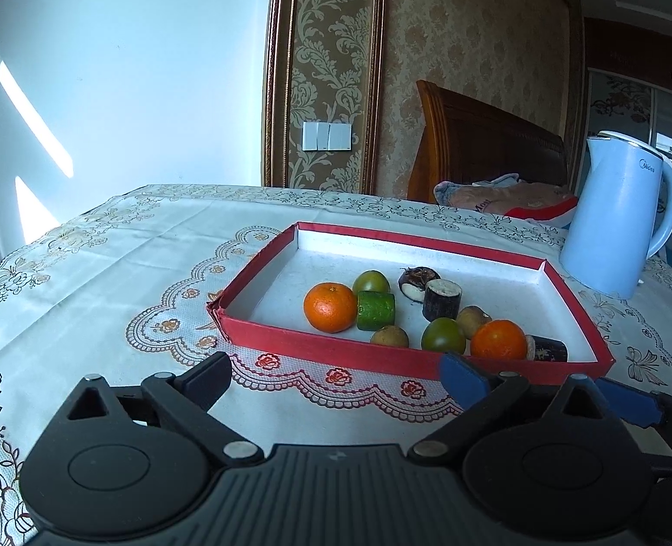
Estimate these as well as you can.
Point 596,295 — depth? Approximately 34.2cm.
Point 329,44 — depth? Approximately 82.3cm.
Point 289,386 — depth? Approximately 21.0cm.
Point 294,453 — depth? Approximately 5.7cm.
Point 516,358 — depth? Approximately 20.3cm.
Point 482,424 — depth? Approximately 6.4cm.
